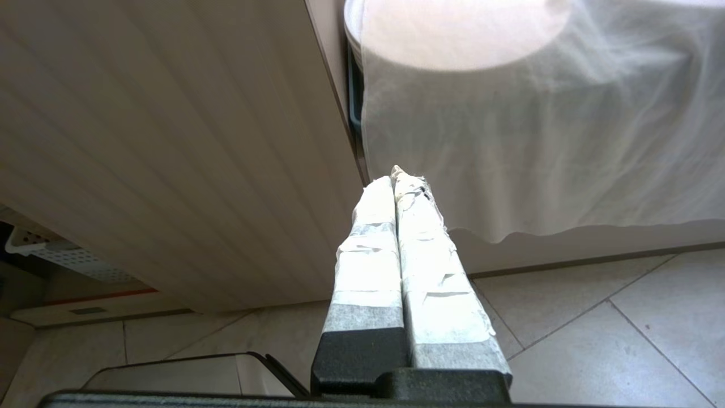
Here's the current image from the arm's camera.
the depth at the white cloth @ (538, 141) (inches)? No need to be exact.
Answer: Estimated at 15 in.
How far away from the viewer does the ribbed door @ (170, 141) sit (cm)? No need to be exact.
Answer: It's 34 cm away.
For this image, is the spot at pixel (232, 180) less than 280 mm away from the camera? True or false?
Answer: false
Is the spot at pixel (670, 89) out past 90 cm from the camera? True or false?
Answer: false
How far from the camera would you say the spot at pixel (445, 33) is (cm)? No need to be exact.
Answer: Maybe 37 cm.
